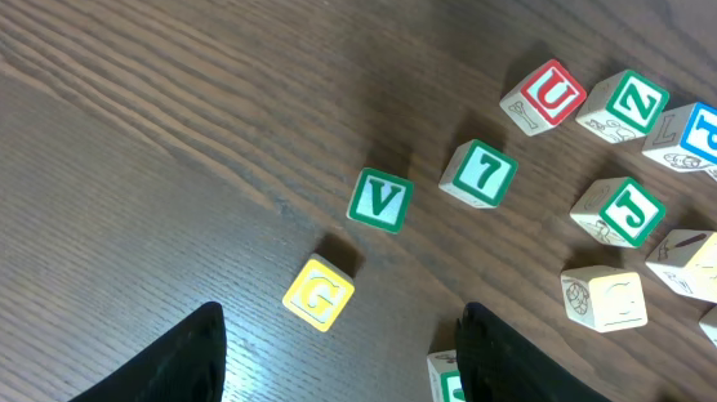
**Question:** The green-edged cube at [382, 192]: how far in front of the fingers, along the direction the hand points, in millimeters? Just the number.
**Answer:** 135

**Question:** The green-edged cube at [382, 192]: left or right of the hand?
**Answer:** right

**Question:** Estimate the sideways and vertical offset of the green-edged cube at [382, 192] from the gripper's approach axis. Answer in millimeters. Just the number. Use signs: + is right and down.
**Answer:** [25, 37]

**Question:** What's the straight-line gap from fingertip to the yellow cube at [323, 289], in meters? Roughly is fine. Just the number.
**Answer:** 0.14

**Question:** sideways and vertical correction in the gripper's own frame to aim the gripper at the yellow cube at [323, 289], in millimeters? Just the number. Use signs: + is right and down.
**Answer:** [-8, 82]

